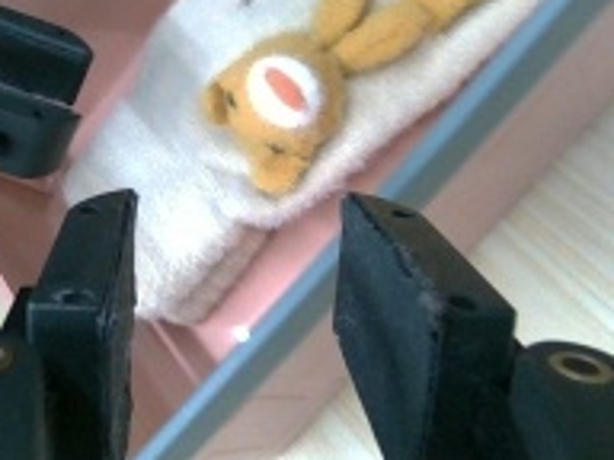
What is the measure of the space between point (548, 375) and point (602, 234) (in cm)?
15.9

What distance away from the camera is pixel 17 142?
6.90 inches

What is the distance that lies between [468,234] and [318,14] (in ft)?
0.272

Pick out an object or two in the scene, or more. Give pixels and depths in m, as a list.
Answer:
- glove [244, 132]: 0.214 m

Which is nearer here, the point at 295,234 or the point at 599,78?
the point at 599,78

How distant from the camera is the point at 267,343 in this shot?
156 millimetres

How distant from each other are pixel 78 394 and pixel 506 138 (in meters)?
0.132

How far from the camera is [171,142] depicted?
0.236 metres

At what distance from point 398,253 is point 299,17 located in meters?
0.158

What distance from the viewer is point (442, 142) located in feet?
0.486

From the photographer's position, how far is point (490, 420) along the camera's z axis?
0.256 feet

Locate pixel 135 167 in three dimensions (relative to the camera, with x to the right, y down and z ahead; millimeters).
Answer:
(-61, -22, 243)

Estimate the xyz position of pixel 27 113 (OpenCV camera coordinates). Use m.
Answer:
(-0.073, -0.031, 0.173)

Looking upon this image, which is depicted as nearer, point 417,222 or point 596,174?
point 417,222

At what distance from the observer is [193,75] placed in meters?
0.231

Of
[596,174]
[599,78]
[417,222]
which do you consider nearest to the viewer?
[417,222]

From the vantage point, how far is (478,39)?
0.738 feet

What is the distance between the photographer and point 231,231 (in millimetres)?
228
